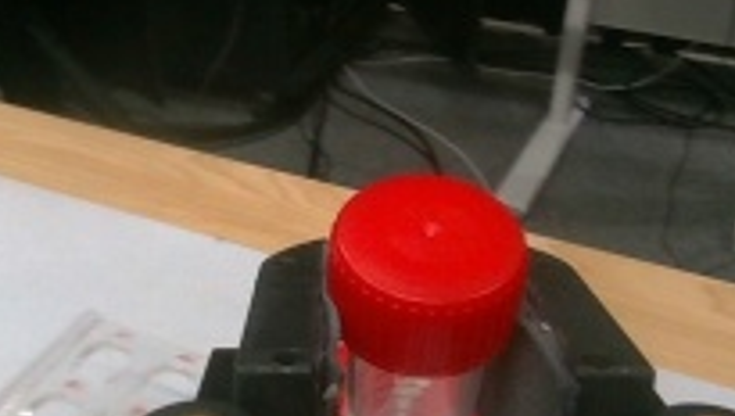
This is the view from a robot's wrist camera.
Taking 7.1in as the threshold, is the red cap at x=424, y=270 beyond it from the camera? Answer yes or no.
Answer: No
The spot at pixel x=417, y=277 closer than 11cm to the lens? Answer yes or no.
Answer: Yes
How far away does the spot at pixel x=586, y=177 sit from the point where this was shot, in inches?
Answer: About 62.9in.
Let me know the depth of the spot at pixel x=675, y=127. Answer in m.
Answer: Around 1.758m.
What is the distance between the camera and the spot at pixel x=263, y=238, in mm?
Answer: 435mm or so.
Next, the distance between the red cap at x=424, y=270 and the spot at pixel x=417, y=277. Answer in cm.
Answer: Just about 0.1cm.
